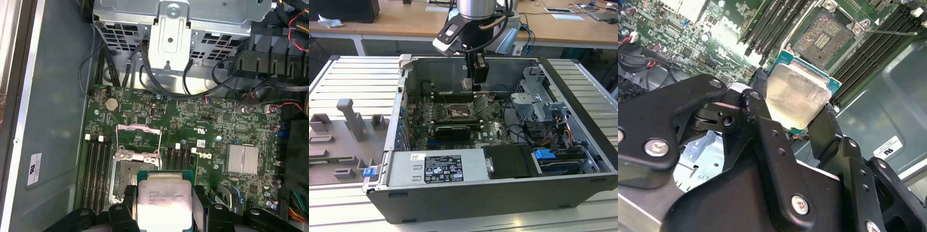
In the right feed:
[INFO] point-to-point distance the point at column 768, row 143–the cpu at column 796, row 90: 0.068 metres
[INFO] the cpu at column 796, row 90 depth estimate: 0.139 metres
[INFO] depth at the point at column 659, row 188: 0.062 metres
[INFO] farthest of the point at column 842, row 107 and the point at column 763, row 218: the point at column 842, row 107
